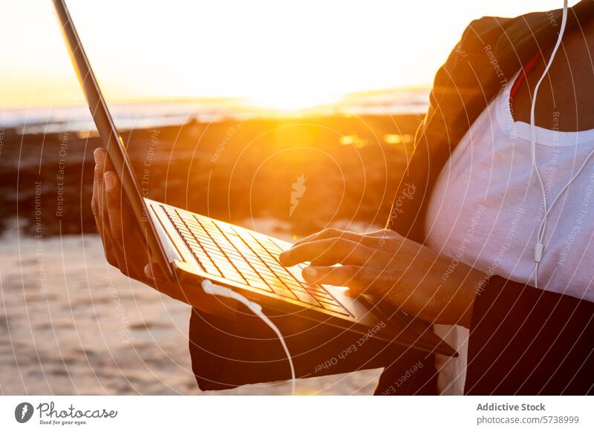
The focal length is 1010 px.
What's the distance to the laptop keyboard at pixel x=246, y=259 from the camera position?
93.2 centimeters
